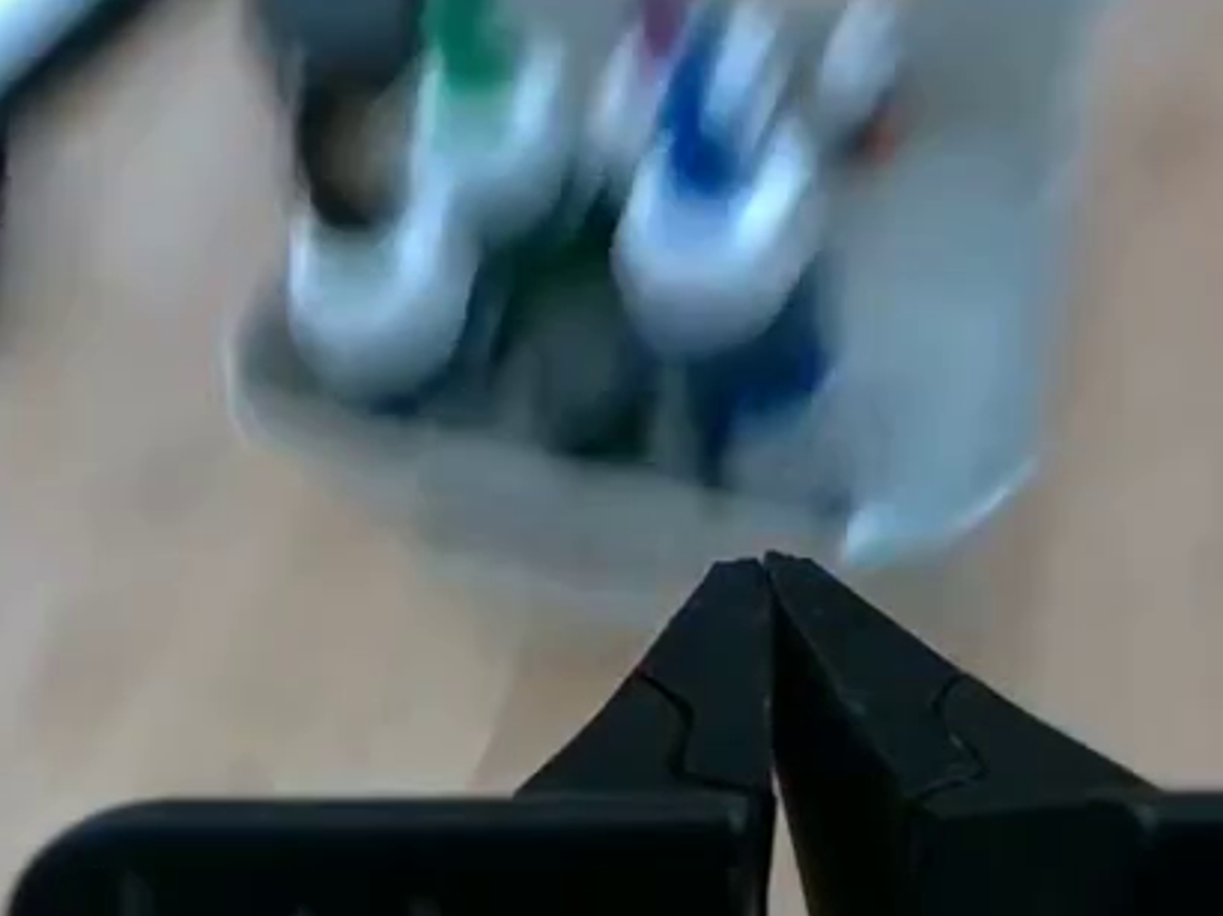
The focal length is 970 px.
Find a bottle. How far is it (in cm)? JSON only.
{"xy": [493, 123], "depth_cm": 16.1}
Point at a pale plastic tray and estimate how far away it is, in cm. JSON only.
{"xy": [950, 225], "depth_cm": 26.8}
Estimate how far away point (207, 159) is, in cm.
35.3
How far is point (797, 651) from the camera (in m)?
0.085
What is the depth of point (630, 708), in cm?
7.0
